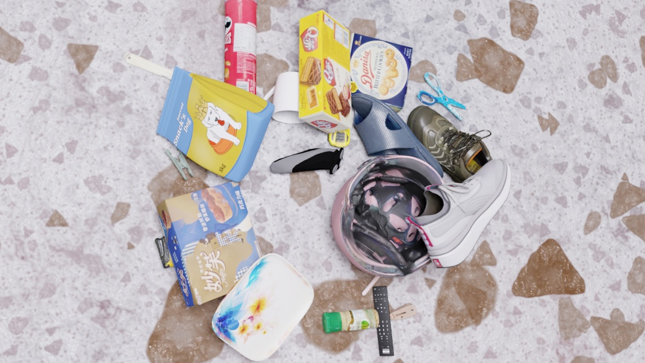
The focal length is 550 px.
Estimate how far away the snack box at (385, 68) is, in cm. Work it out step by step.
Opposite edges: (408, 46), (395, 111)
Physical size parallel to the image plane ≈ 14.7 cm
Size in pixels = √((408 − 395)² + (111 − 46)²) = 66 px
Depth = focal length × physical size ÷ size in pixels = 550 × 14.7 ÷ 66 = 122.5 cm
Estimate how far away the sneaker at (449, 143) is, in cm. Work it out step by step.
Opposite edges: (418, 105), (474, 173)
Physical size parallel to the image plane ≈ 18.6 cm
Size in pixels = √((474 − 418)² + (173 − 105)²) = 88 px
Depth = focal length × physical size ÷ size in pixels = 550 × 18.6 ÷ 88 = 116.2 cm
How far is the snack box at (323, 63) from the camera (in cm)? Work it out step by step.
Opposite edges: (325, 11), (325, 133)
Physical size parallel to the image plane ≈ 25.2 cm
Size in pixels = 133 − 11 = 122 px
Depth = focal length × physical size ÷ size in pixels = 550 × 25.2 ÷ 122 = 113.6 cm
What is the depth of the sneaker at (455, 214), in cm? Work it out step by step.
Opposite edges: (503, 160), (433, 264)
Physical size parallel to the image plane ≈ 23.7 cm
Size in pixels = √((503 − 433)² + (264 − 160)²) = 125 px
Depth = focal length × physical size ÷ size in pixels = 550 × 23.7 ÷ 125 = 104.3 cm
